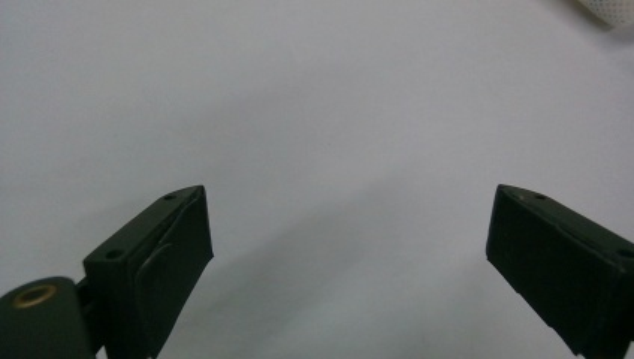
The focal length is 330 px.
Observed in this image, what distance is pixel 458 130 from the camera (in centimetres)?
18.7

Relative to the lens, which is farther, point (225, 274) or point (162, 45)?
point (162, 45)

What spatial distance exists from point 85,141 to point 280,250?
10.6cm

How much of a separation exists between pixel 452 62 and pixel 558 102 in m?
0.073

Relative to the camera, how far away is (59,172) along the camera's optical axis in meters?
0.144

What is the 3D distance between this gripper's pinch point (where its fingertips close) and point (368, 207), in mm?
47

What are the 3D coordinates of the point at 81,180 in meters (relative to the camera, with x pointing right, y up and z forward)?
(-0.106, 0.000, 0.144)

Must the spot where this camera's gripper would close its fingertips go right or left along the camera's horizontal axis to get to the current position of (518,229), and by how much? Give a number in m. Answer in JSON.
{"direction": "right", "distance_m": 0.043}

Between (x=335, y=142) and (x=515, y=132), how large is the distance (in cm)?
11.0

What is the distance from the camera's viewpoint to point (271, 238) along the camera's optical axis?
0.473ft

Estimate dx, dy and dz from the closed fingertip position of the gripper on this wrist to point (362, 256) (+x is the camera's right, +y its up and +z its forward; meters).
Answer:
(0.011, -0.027, 0.032)

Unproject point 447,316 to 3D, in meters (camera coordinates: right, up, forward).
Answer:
(0.056, -0.059, 0.139)

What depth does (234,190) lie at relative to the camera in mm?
152

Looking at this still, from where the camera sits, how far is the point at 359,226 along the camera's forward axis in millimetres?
152

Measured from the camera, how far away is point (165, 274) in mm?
71

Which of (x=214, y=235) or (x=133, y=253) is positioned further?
(x=214, y=235)

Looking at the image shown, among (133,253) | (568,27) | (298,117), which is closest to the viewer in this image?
(133,253)

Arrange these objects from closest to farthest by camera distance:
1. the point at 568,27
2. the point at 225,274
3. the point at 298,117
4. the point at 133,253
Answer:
the point at 133,253 → the point at 225,274 → the point at 298,117 → the point at 568,27

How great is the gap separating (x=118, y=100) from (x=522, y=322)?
220 mm

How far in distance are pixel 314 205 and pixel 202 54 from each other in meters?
0.111

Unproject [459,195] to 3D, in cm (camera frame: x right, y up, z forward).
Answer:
(7.4, -0.8, 16.7)

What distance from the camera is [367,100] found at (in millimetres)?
187

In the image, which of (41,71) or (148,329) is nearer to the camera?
(148,329)

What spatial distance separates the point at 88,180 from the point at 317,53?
0.461 ft

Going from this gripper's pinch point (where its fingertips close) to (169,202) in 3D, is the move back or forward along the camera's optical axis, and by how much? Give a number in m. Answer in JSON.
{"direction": "back", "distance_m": 0.032}

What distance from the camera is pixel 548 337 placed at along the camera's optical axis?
0.463 ft

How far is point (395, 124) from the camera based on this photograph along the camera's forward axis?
18.2cm
